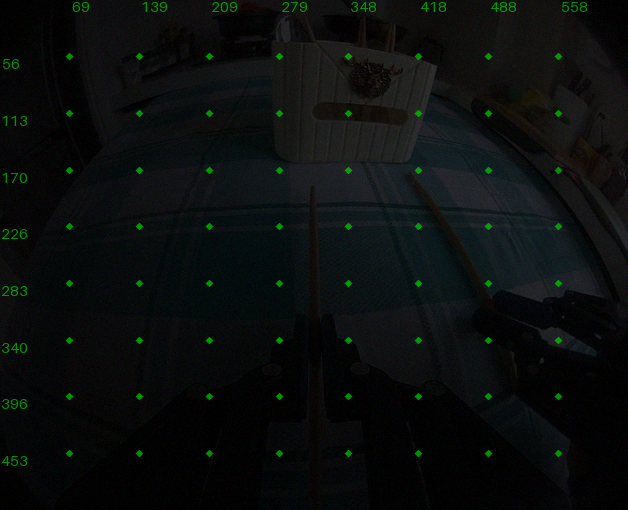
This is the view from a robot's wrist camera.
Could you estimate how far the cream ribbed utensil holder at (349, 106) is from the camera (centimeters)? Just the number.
18.8

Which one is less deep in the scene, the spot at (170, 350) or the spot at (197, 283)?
spot at (170, 350)

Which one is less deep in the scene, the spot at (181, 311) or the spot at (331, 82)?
spot at (181, 311)

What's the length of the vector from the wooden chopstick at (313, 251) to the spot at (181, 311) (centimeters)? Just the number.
9.3

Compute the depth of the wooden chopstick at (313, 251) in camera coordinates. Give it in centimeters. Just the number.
15.5

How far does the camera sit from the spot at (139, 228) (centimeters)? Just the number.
17.3

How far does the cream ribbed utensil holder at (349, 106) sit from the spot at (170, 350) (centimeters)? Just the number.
23.7

